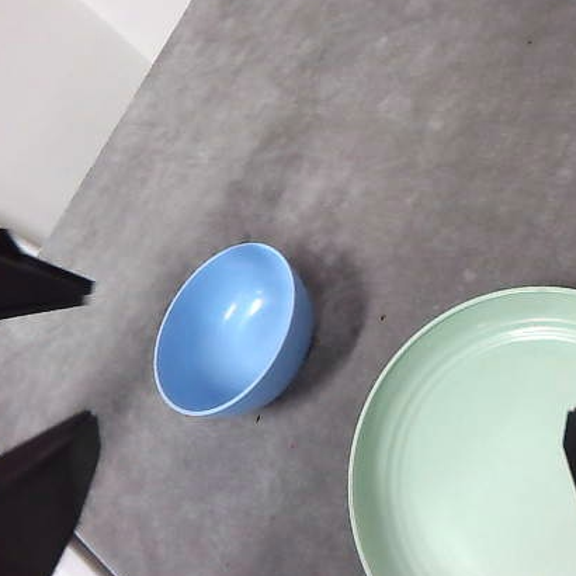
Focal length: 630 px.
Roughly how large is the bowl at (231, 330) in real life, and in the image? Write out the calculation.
Physical span ≈ 13.0 cm
Opposite edges: (194, 416), (277, 250)
Span in pixels = √((277 - 194)² + (416 - 250)²) = 186 px
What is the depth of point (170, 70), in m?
0.825
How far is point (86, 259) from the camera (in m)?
0.730
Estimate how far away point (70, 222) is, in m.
0.794
